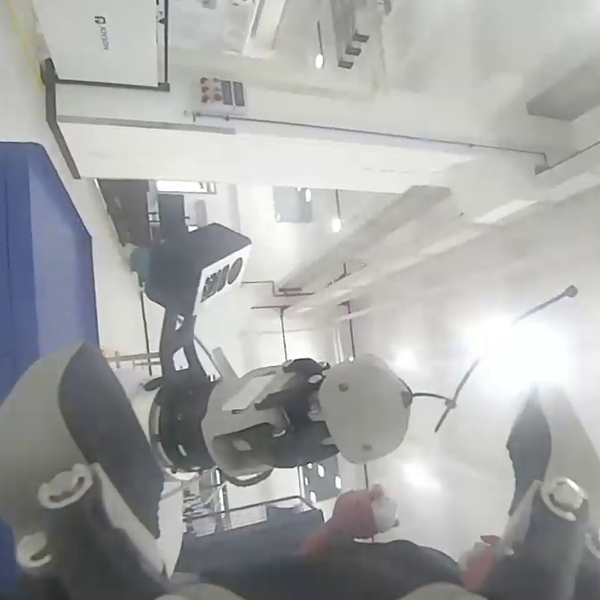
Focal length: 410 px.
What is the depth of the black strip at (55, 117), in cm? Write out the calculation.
Physical size ≈ 102.9 cm
Endpoints: (43, 64), (68, 168)
Size in pixels = √((68 − 43)² + (168 − 64)²) = 107 px
Depth = focal length × physical size ÷ size in pixels = 410 × 102.9 ÷ 107 = 394.3 cm
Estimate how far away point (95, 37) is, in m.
3.347
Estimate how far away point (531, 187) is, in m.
6.067
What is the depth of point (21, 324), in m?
0.564
